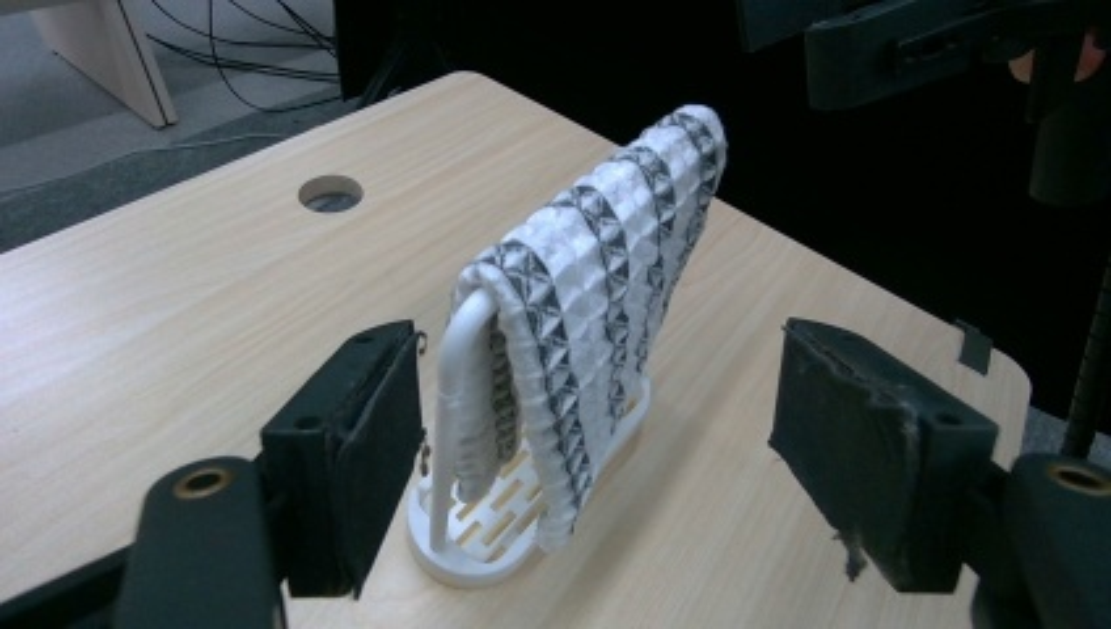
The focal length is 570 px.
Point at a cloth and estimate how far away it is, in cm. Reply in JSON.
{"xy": [580, 271], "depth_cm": 16.1}
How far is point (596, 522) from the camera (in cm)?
30.8
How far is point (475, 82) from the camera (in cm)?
60.6
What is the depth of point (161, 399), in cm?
31.6
